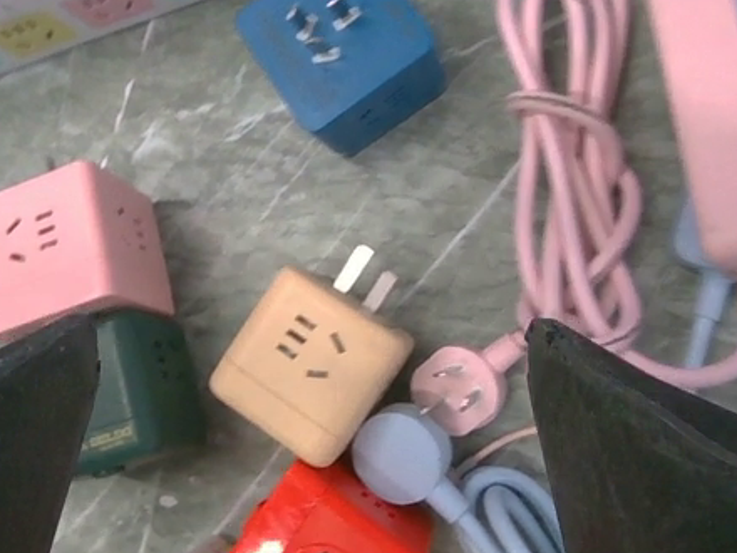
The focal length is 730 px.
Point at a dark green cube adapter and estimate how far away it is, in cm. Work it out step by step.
Location: (148, 418)
Edges: (142, 312), (142, 461)
Size in pixels = 461 - 312 = 149 px
True size ~ 5.9 cm
Depth = focal length * true size / size in pixels = 730 * 5.9 / 149 = 28.9 cm
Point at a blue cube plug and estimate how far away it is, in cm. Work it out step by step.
Location: (335, 32)
Edges: (282, 96), (407, 1)
Size in pixels = sqrt((407 - 282)**2 + (96 - 1)**2) = 157 px
True size ~ 5.9 cm
Depth = focal length * true size / size in pixels = 730 * 5.9 / 157 = 27.4 cm
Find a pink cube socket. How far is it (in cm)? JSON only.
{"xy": [69, 258], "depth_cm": 28.1}
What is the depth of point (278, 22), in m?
0.28
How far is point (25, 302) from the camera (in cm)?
28.1
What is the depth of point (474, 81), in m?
0.32
